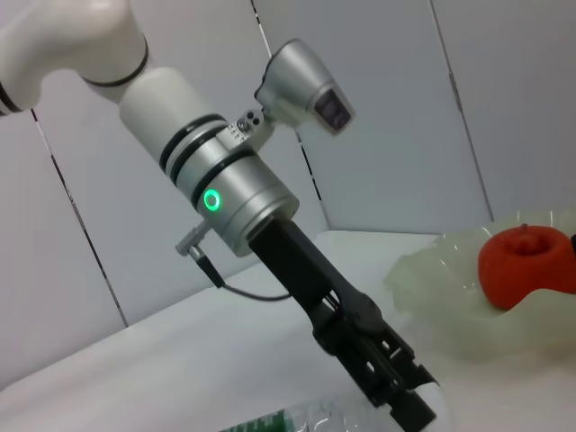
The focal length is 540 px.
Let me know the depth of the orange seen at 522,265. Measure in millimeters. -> 468 millimeters
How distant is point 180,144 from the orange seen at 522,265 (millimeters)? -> 302 millimeters
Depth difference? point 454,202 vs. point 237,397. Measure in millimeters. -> 216 millimeters
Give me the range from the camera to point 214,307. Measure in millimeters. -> 819 millimeters
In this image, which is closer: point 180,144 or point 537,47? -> Point 180,144
